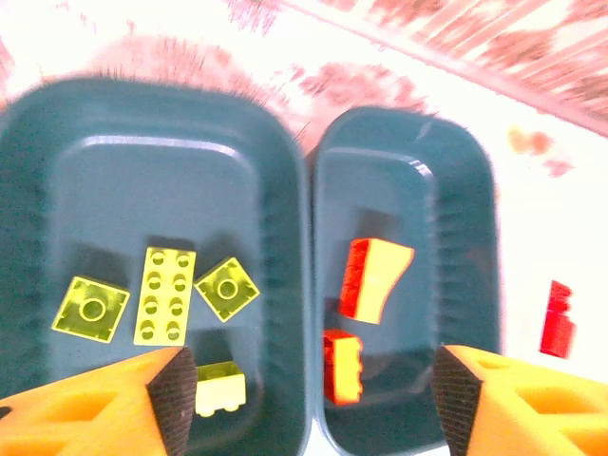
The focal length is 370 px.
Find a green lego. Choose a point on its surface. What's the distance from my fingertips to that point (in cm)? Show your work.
Where the fingertips would meet: at (314, 364), depth ~ 9.4 cm
Green lego: at (226, 287), depth ~ 25.4 cm
Ahead = object depth - fingertip depth = 25.4 - 9.4 = 16.0 cm
Right of the fingertips ~ -5.7 cm
Down from the fingertips ~ 0.6 cm
Total distance = sqrt(ahead**2 + right**2 + down**2) = sqrt(16.0**2 + (-5.7)**2 + 0.6**2) = 17.0 cm
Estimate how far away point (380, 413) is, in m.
0.297
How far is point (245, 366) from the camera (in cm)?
27.1
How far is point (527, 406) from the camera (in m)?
0.062
